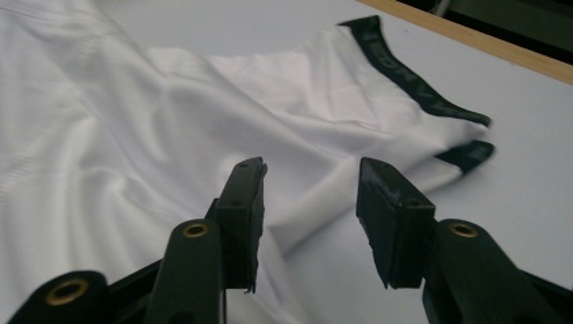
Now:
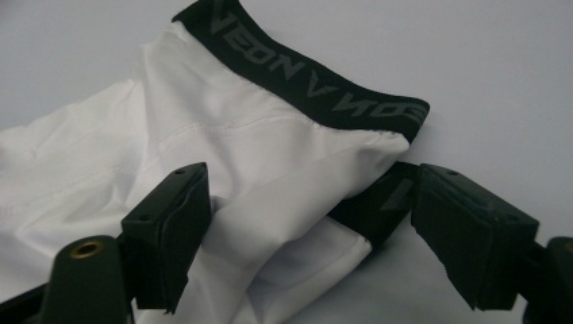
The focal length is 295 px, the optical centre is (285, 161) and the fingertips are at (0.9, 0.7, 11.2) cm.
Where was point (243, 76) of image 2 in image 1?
[380, 71]
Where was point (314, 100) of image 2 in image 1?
[422, 98]
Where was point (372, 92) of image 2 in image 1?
[454, 105]
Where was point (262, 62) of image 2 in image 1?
[391, 67]
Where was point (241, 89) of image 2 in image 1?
[379, 78]
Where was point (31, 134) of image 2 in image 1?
[233, 64]
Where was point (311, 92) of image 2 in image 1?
[420, 93]
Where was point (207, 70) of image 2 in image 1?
[359, 60]
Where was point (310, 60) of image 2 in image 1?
[418, 76]
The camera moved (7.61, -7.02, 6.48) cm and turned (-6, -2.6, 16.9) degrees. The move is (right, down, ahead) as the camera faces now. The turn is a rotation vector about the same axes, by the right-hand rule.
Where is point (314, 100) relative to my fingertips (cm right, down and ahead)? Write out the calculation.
Match in image 1: (422, 98)
Lens distortion: small
Corrected for the turn = (422, 98) rotated by (6, 2.6, -16.9) degrees = (413, 22)
Shift in x = 413 - 314 = 99 px
Pixels from centre = 413 - 285 = 128 px
Depth = (focal length * move right - pixels from centre * move ahead) / shift = (295 * 7.61 - 128 * 6.48) / 99 = (2244.95 - 829.44) / 99 = 1415.51 / 99 = 14.3 cm
Right of the camera = (x - centre x) * depth / focal length = (314 - 285) * 14.3 / 295 = 1.4 cm
Down from the camera = (y - centre y) * depth / focal length = (100 - 161) * 14.3 / 295 = -3.0 cm
Offset = (right, down, depth) - fingertips = (1.4, -3.0, 14.3) - (0.9, 0.7, 11.2) = (0.5, -3.7, 3.1) cm
Between the fingers? no
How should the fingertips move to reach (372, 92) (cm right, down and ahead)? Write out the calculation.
Match in image 1: (454, 105)
Lens distortion: small
Corrected for the turn = (454, 105) rotated by (6, 2.6, -16.9) degrees = (448, 18)
Shift in x = 448 - 372 = 76 px
Pixels from centre = 448 - 285 = 163 px
Depth = (focal length * move right - pixels from centre * move ahead) / shift = (295 * 7.61 - 163 * 6.48) / 76 = (2244.95 - 1056.24) / 76 = 1188.71 / 76 = 15.6 cm
Right of the camera = (x - centre x) * depth / focal length = (372 - 285) * 15.6 / 295 = 4.6 cm
Down from the camera = (y - centre y) * depth / focal length = (92 - 161) * 15.6 / 295 = -3.6 cm
Offset = (right, down, depth) - fingertips = (4.6, -3.6, 15.6) - (0.9, 0.7, 11.2) = (3.7, -4.3, 4.4) cm
Between the fingers? no
